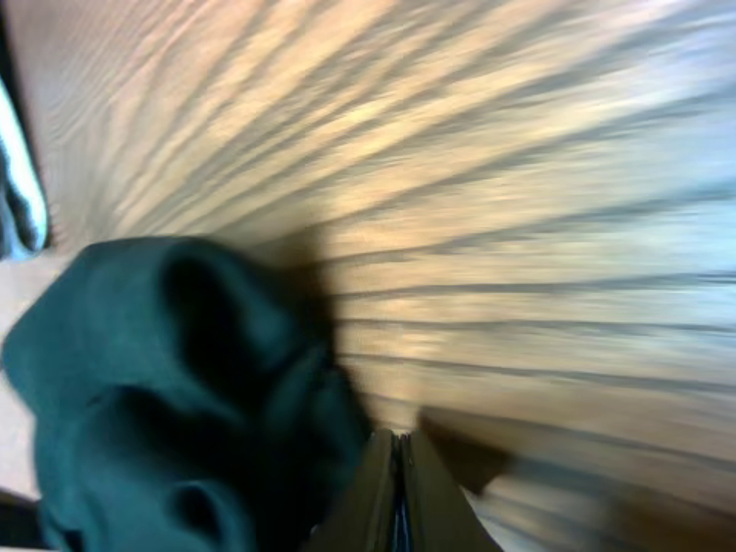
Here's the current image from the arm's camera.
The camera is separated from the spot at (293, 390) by 4.5 inches.
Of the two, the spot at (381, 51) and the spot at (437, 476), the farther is the spot at (381, 51).
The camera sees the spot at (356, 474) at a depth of 2.9 inches.
